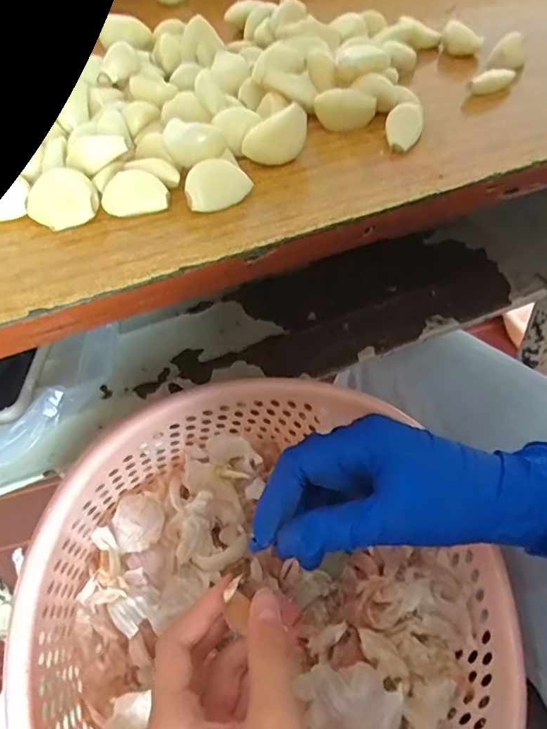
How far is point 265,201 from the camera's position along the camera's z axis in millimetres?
220

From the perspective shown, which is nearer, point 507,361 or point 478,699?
point 478,699

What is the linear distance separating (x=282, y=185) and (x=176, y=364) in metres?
0.175

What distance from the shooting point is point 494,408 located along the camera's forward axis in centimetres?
39.4

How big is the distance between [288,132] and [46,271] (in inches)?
4.40

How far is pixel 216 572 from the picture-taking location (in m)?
0.347

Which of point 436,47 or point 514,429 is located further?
point 514,429

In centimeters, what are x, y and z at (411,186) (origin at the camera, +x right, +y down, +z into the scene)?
(5.5, -7.2, 21.8)

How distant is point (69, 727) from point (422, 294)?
0.339m

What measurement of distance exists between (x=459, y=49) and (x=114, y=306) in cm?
23.6

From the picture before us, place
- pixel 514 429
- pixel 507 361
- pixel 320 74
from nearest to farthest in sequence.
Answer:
pixel 320 74 → pixel 514 429 → pixel 507 361

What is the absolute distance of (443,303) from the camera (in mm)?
388

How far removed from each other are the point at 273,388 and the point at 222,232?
0.154 meters

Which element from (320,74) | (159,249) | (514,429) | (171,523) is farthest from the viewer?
(514,429)

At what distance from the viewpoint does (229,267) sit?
0.659ft

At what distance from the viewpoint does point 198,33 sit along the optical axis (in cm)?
27.8

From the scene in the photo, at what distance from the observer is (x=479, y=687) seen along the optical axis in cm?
31.4

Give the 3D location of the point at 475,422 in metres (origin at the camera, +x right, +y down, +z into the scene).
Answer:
(0.146, 0.042, 0.396)

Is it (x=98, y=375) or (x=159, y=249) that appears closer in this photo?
(x=159, y=249)

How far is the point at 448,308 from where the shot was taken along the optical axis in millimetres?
386

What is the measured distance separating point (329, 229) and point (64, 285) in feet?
0.328

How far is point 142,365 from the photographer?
36.8cm

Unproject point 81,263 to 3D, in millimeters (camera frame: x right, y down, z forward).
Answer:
(-71, -37, 201)
